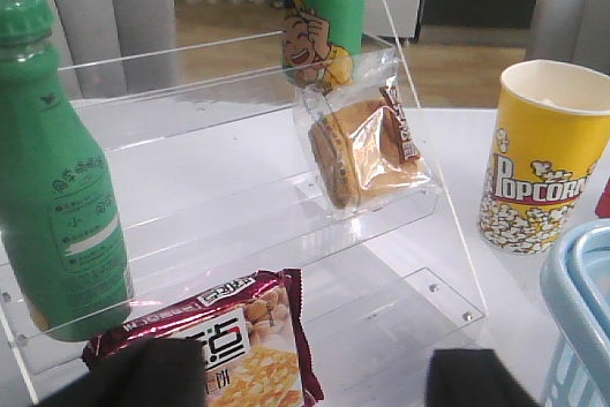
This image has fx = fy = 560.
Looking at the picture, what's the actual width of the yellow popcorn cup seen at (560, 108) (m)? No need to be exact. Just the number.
0.10

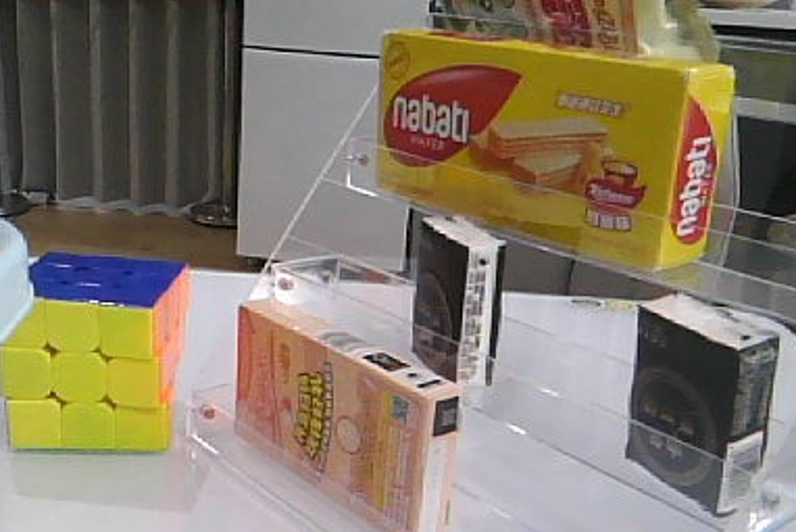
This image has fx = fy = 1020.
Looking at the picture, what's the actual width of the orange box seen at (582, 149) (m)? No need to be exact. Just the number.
0.09

